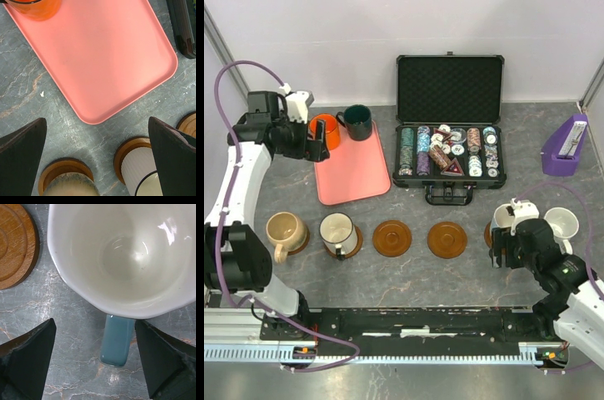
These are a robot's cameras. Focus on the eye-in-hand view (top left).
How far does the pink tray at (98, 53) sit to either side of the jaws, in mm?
3 mm to the right.
